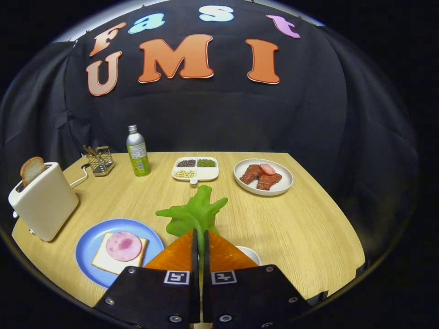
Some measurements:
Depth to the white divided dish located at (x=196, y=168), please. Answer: It's about 516 mm away.
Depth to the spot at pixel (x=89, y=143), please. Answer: It's about 801 mm away.
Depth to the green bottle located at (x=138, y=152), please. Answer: It's about 428 mm away.
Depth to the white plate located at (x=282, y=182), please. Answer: It's about 464 mm away.
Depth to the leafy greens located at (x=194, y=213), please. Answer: It's about 155 mm away.
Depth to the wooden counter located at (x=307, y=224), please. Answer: It's about 302 mm away.
